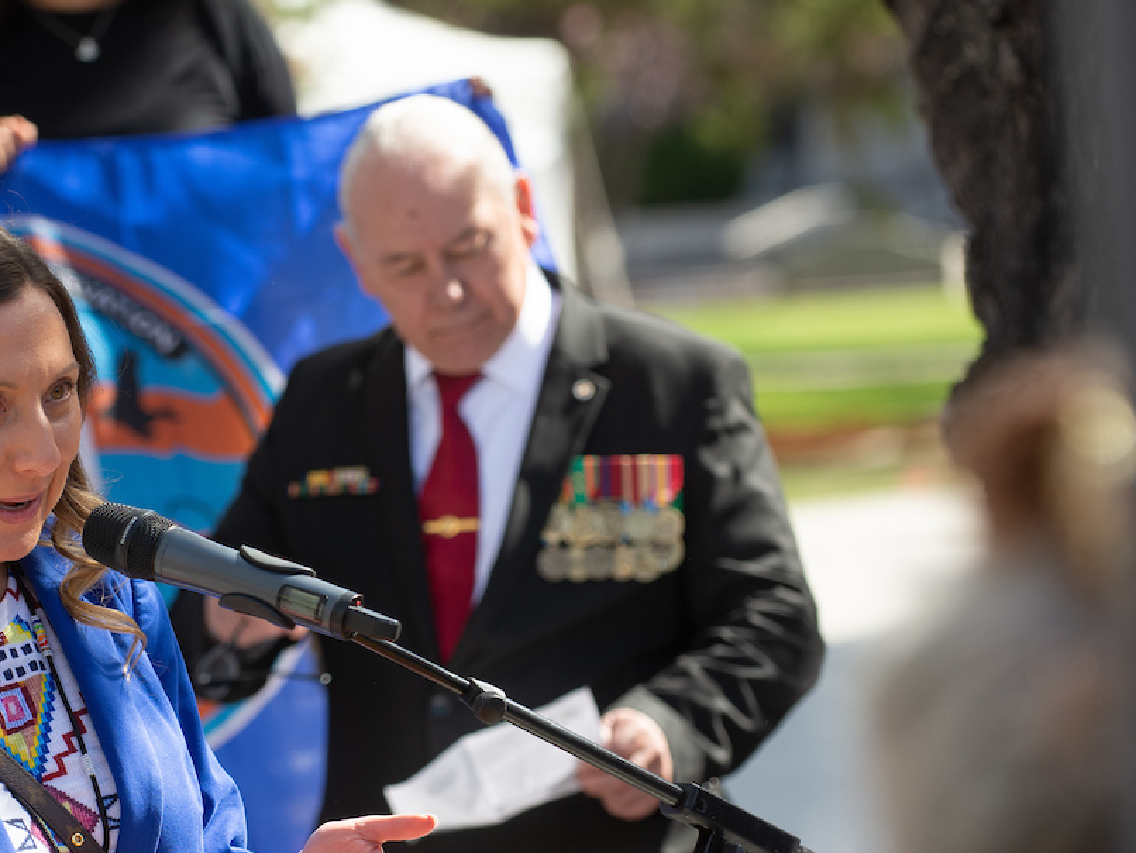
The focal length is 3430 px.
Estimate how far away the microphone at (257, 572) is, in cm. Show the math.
Opposite edges: (84, 525), (399, 630)
True size parallel to the image plane ~ 37.6 cm
Apparent size = sqrt((399 - 84)**2 + (630 - 525)**2) = 332 px
Distance = focal length * true size / apparent size = 3430 * 37.6 / 332 = 388.5 cm
